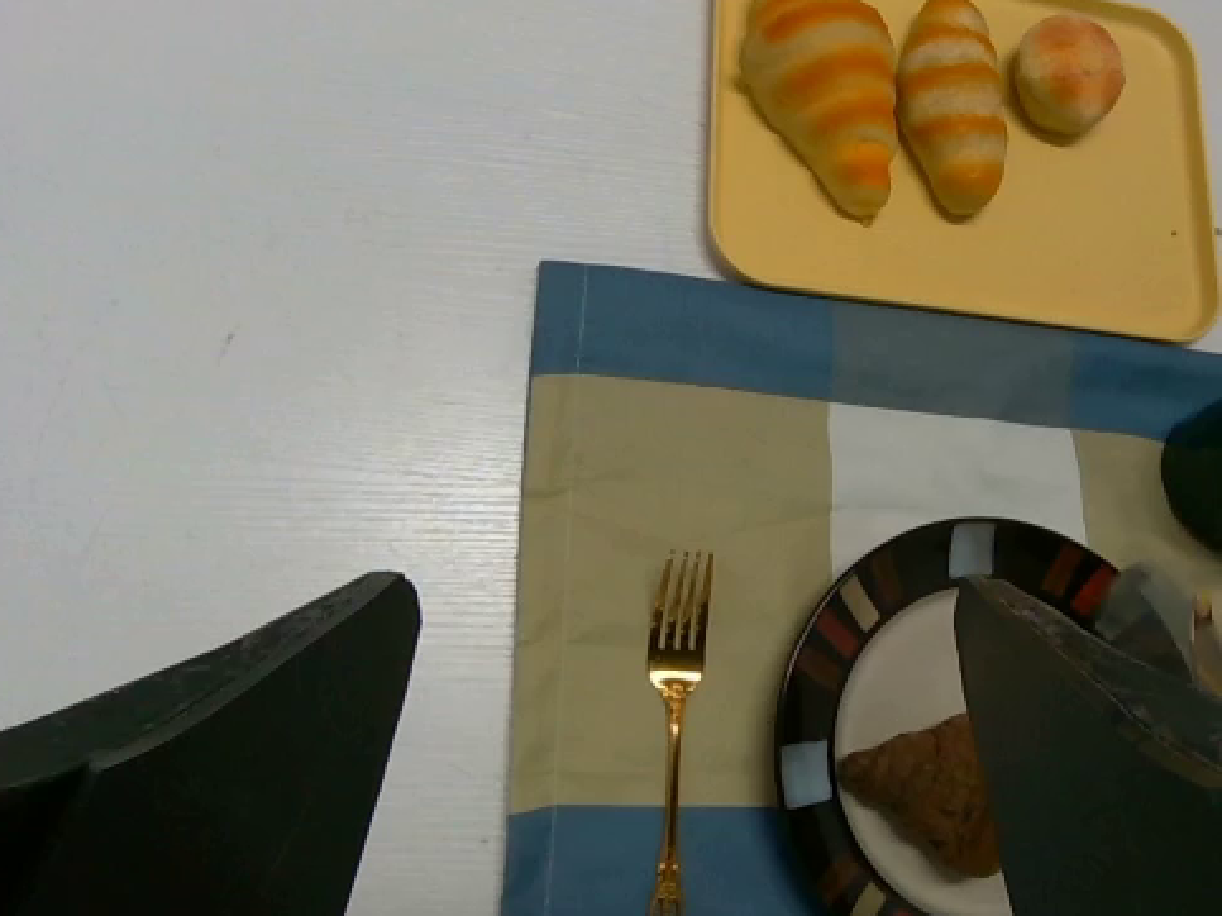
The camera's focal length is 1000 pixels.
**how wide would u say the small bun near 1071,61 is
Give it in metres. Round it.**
0.06 metres

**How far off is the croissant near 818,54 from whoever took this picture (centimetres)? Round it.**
50 centimetres

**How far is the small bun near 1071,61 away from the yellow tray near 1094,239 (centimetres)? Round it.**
10 centimetres

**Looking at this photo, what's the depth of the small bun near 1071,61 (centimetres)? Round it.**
55 centimetres

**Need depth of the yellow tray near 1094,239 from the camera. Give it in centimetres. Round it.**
57 centimetres

